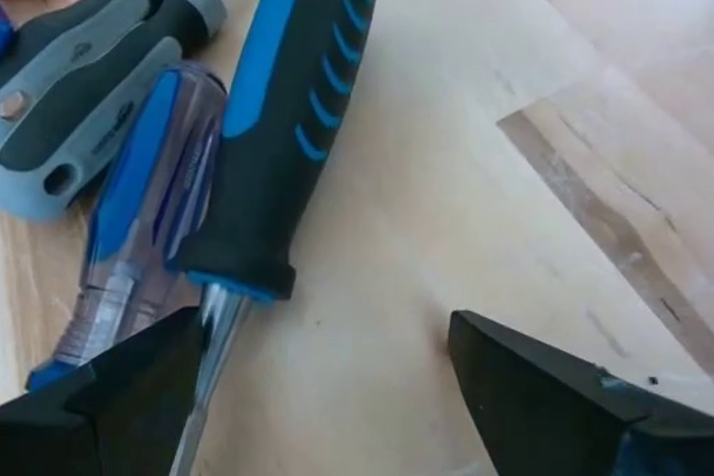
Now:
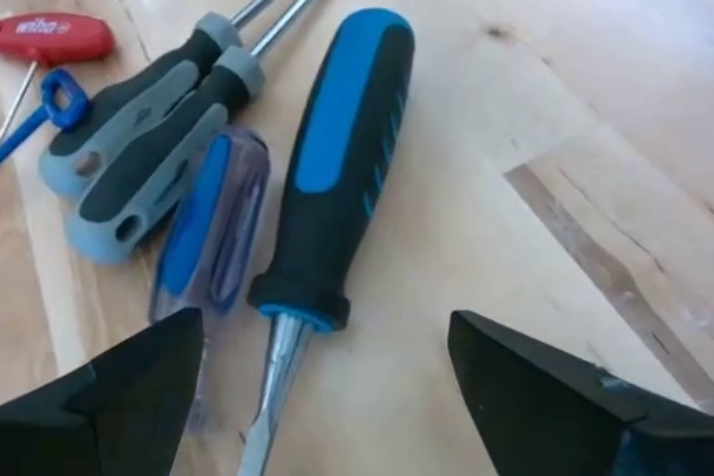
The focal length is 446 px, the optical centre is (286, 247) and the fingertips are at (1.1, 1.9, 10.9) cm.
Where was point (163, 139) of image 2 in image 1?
[100, 76]
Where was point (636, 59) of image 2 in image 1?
out of view
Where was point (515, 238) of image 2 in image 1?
[508, 195]
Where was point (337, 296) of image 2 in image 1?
[279, 264]
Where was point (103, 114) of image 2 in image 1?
[32, 47]
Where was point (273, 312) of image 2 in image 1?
[203, 281]
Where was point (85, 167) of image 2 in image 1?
[18, 111]
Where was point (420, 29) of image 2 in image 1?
out of view
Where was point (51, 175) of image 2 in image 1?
out of view
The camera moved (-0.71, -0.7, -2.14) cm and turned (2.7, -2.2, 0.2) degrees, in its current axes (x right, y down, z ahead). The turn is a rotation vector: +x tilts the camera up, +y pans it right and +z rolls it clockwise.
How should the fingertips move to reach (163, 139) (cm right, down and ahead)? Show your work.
Same point in image 1: (100, 76)
Lens distortion: small
Without the rotation = (100, 76) rotated by (-2.7, 2.2, -0.2) degrees = (122, 103)
Disparity in x = 122 − 163 = -41 px
Pixels from centre = 122 − 286 = -164 px
Depth = (focal length × move right − pixels from centre × move ahead) / disparity = (446 × (-0.71) − (-164) × (-2.14)) / (-41) = (-316.66 − 350.96) / (-41) = -667.62 / (-41) = 16.3 cm
Right of the camera = (x − centre x) × depth / focal length = (163 − 286) × 16.3 / 446 = -4.5 cm
Down from the camera = (y − centre y) × depth / focal length = (139 − 247) × 16.3 / 446 = -3.9 cm
From the fingertips = (right, down, depth) − fingertips = (-4.5, -3.9, 16.3) − (1.1, 1.9, 10.9) = (-5.6, -5.8, 5.4) cm
Is that point where the fingertips would close? no
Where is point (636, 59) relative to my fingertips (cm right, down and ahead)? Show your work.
Same point in image 1: out of view, so can't triangulate
Depth by eye ≈ 16.9 cm
Right of the camera ≈ 13.4 cm
Down from the camera ≈ -7.2 cm
From the fingertips = (right, down, depth) − fingertips = (13.4, -7.2, 16.9) − (1.1, 1.9, 10.9) = (12.3, -9.1, 6.0) cm
Is that point where the fingertips would close? no
